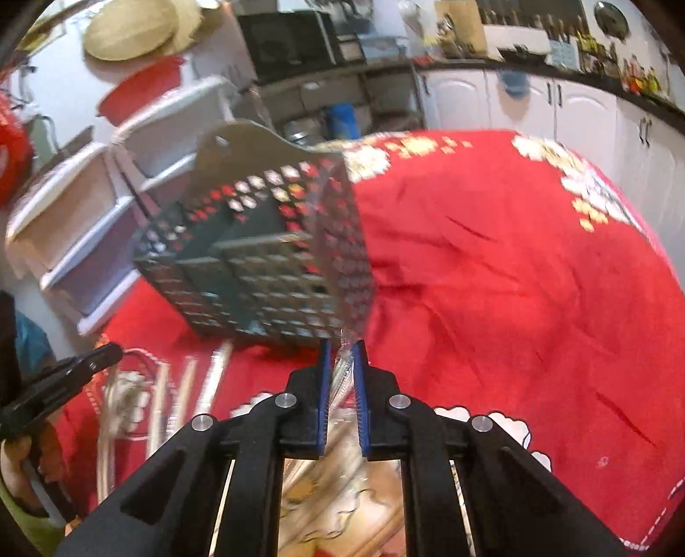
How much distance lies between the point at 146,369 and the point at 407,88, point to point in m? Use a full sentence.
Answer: The 3D distance between the point at 146,369 and the point at 407,88 comes to 1.811m.
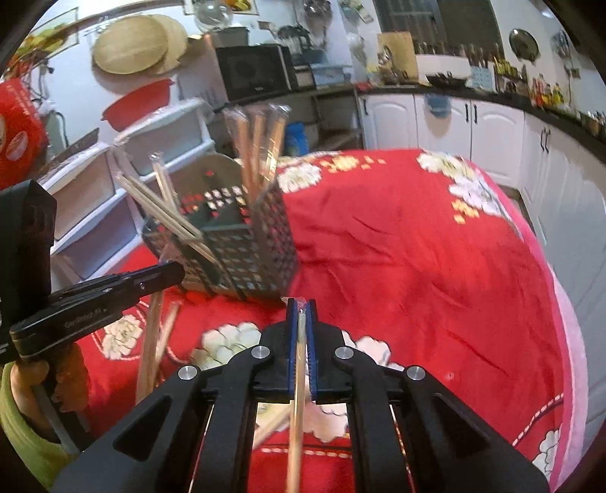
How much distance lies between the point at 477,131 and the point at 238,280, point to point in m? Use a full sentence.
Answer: The 3D distance between the point at 477,131 and the point at 238,280 comes to 1.696m.
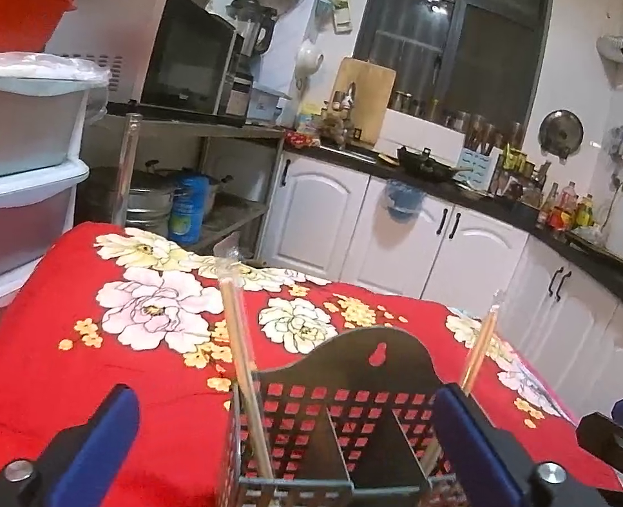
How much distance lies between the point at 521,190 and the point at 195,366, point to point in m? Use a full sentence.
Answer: The 3D distance between the point at 521,190 and the point at 195,366 comes to 2.171m.
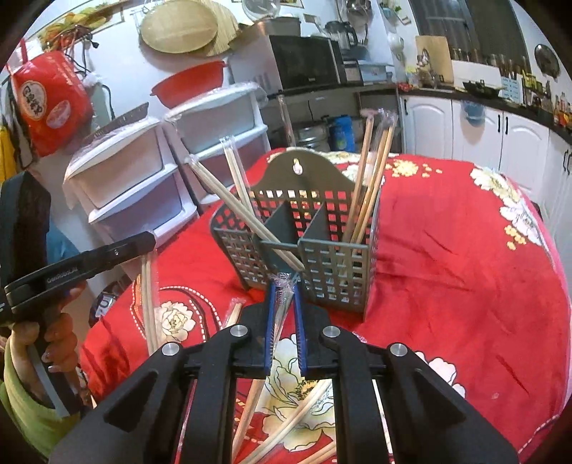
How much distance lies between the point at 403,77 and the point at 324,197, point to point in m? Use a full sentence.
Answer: The 3D distance between the point at 403,77 and the point at 324,197 comes to 2.144m.
